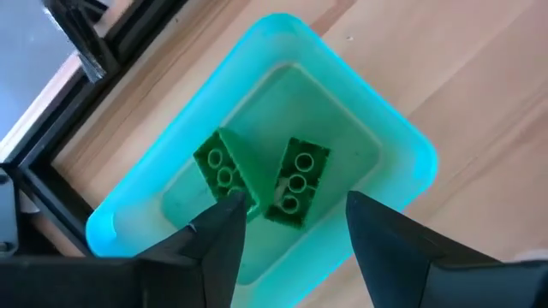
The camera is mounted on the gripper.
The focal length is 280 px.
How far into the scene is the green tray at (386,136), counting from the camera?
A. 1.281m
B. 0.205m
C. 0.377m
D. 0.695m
B.
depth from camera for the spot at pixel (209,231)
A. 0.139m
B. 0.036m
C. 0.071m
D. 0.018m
C.
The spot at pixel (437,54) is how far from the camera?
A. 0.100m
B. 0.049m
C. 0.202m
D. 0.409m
C.
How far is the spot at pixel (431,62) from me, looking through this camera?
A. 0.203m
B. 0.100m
A.
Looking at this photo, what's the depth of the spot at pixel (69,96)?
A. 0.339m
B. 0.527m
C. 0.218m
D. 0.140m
C.
